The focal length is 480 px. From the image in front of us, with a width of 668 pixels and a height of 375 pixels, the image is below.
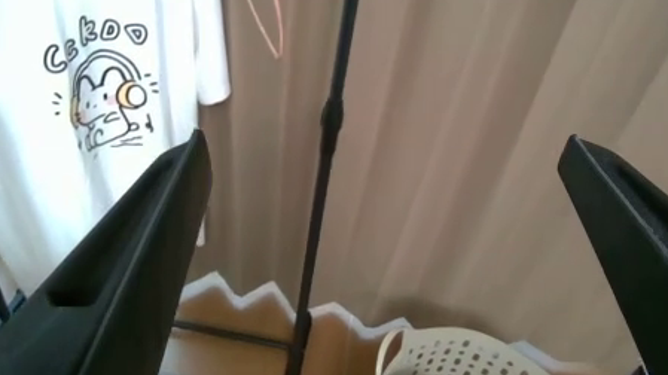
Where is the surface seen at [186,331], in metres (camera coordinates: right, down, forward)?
(-0.395, 0.387, 1.323)

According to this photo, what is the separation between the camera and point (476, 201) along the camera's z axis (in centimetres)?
103.7

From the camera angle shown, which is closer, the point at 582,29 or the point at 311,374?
the point at 582,29

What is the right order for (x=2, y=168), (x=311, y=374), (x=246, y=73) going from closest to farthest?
1. (x=2, y=168)
2. (x=246, y=73)
3. (x=311, y=374)

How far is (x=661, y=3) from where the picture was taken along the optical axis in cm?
71.3

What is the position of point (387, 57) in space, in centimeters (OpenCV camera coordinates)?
(10.0, -23.9, 87.8)

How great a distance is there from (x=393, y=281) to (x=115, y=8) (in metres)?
0.89

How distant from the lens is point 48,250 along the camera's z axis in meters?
0.85

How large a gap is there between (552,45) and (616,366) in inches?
41.44

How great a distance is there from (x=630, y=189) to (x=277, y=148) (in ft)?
3.24

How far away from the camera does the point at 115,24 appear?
2.331 feet

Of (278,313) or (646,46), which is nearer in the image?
(646,46)

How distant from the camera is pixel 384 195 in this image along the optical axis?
1.09 m

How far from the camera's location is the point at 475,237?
1.09m

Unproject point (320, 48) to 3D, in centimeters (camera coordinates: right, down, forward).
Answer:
(-2.3, -25.5, 88.0)

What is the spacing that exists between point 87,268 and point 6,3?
64.8cm

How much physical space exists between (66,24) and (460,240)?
2.874 ft

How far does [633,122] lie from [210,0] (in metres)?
0.77

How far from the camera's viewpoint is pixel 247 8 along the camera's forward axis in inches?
32.88

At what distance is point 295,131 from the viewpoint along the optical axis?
1.03m

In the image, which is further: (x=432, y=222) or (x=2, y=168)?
(x=432, y=222)

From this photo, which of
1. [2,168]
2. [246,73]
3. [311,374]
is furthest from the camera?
[311,374]

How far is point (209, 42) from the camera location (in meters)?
0.81
